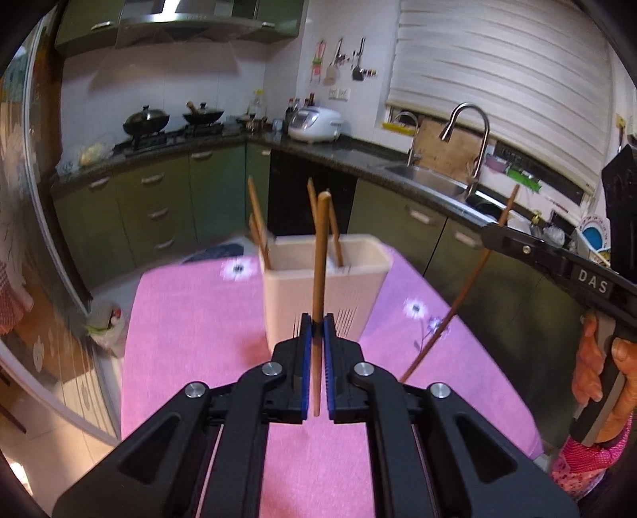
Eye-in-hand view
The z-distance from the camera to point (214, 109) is 4.3 feet.
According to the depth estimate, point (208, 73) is 4.4 feet from the camera.
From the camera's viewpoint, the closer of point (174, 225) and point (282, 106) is point (174, 225).
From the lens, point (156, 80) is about 3.6 feet away.
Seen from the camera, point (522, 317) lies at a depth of 2.0 feet.
